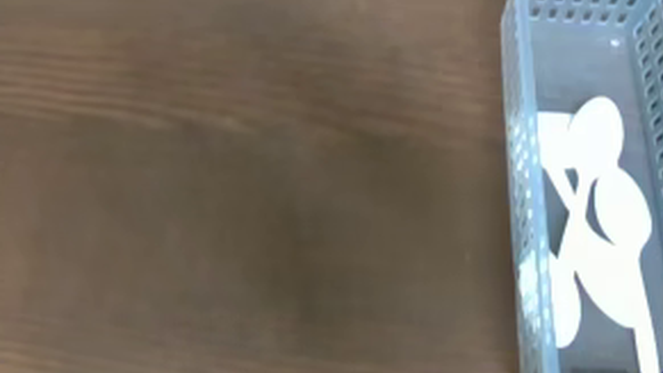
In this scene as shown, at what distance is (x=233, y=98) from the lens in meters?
0.548

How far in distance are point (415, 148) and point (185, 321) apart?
0.661 ft

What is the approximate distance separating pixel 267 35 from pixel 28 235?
0.230 meters

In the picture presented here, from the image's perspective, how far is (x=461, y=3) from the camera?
1.945 feet

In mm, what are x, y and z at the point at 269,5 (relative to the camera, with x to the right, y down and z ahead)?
(-50, -145, 583)

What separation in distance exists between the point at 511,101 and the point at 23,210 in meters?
0.351

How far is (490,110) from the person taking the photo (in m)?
0.555

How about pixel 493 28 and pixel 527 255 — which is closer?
pixel 527 255

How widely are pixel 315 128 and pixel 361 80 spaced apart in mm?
54

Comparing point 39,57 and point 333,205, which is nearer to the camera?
point 333,205

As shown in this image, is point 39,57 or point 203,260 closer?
point 203,260

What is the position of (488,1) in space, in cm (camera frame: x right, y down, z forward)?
(12.6, -15.0, 59.5)

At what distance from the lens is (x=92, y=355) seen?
46.9cm

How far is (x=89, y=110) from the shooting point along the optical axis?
53.9 centimetres

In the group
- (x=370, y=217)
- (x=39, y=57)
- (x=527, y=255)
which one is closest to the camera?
(x=527, y=255)

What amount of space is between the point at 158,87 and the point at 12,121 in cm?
10.9

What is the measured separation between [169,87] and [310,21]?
0.403ft

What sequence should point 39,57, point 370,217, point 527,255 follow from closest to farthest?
point 527,255 < point 370,217 < point 39,57

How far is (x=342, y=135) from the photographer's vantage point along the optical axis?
540mm

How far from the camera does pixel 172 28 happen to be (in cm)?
57.1

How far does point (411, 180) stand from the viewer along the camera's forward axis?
0.529 meters

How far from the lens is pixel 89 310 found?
1.578ft

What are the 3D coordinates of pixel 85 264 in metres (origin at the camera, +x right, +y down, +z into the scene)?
(-0.165, 0.052, 0.492)
